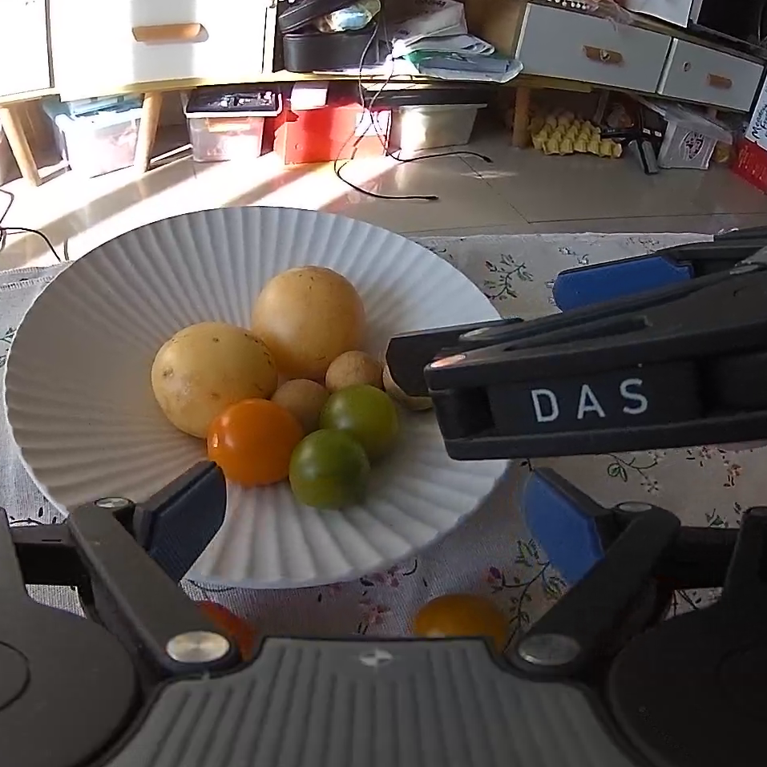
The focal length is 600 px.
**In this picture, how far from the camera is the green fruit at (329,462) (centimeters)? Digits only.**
19.0

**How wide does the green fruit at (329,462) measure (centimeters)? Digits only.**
2.6

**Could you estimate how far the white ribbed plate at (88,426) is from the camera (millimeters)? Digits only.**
205

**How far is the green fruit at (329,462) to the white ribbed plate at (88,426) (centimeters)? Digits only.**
9.4

